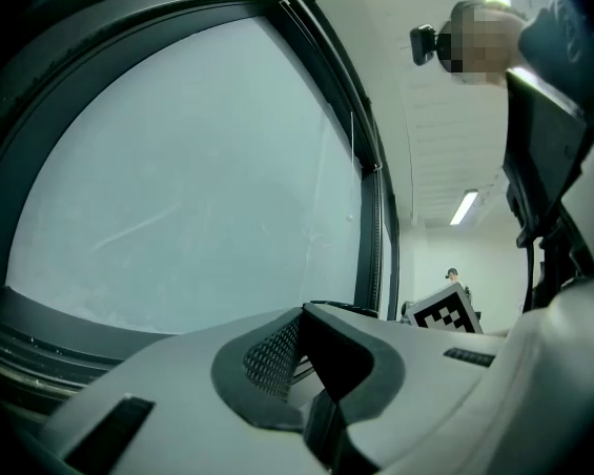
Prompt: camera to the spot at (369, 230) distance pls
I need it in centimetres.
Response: 63.9 centimetres from the camera.

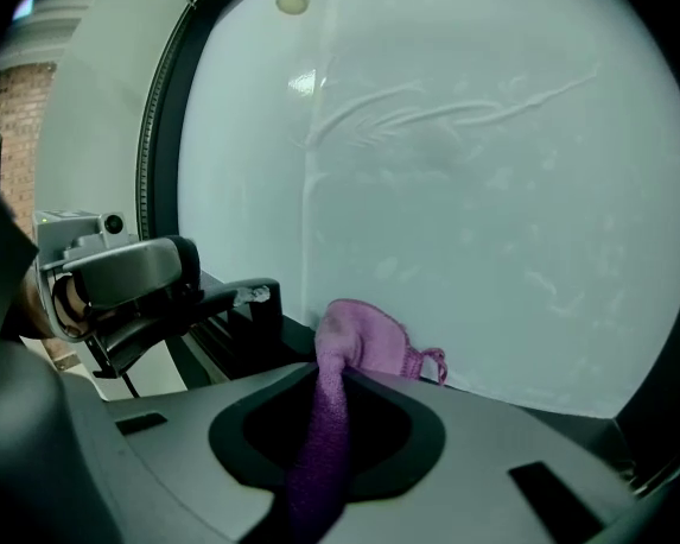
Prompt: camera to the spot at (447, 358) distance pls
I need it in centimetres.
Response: 12.0 centimetres from the camera.

